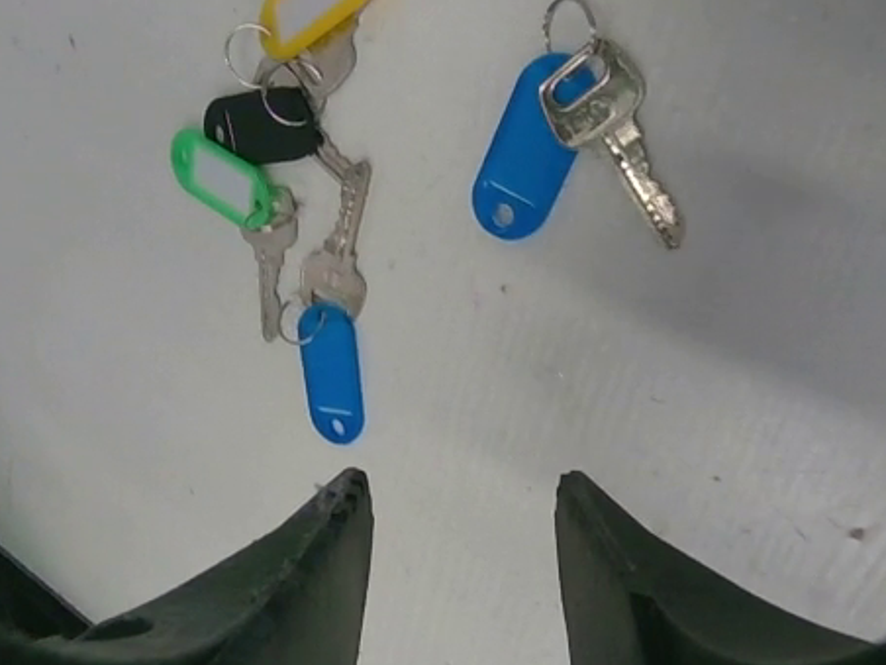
- gripper advance to level with the blue tag at (532, 142): 9 cm
- lateral correction for the blue tag at (532, 142): right
